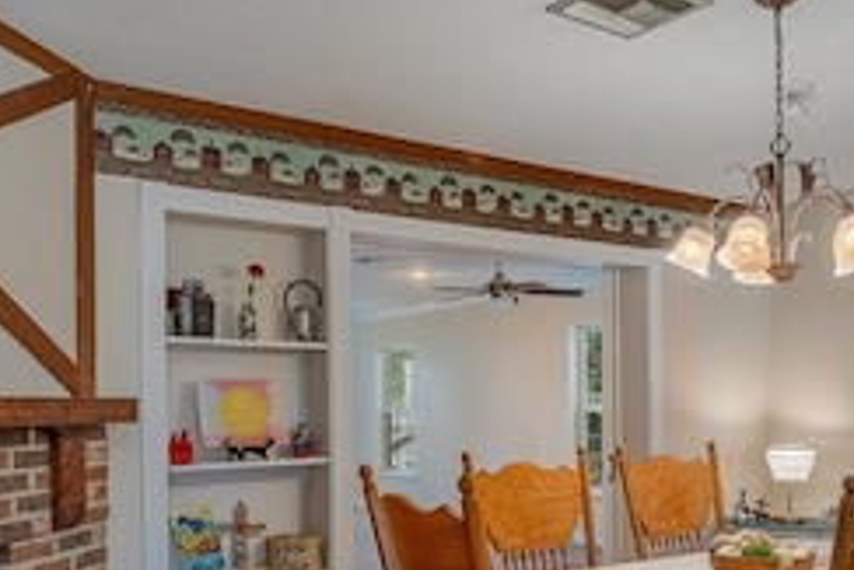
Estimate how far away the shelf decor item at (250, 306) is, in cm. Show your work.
Opposite edges: (253, 262), (247, 340)
Real size ~ 31.5 cm
Size in the image = sqrt((253 - 247)**2 + (340 - 262)**2) = 78 px
Focal length ~ 1040 px
Distance = focal length * real size / size in the image = 1040 * 31.5 / 78 = 420.0 cm
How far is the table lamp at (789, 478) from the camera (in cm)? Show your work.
Opposite edges: (790, 443), (790, 520)
Real size ~ 39.3 cm
Size in the image = 520 - 443 = 77 px
Distance = focal length * real size / size in the image = 1040 * 39.3 / 77 = 530.8 cm
